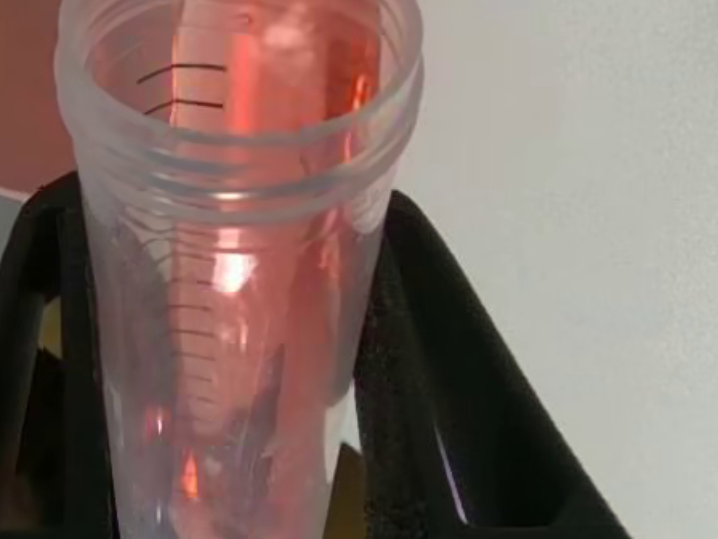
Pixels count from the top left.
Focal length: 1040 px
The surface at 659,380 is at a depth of 30.6 centimetres.
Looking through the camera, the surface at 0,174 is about 25.5 centimetres away.
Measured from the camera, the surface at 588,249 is 29.0 centimetres away.
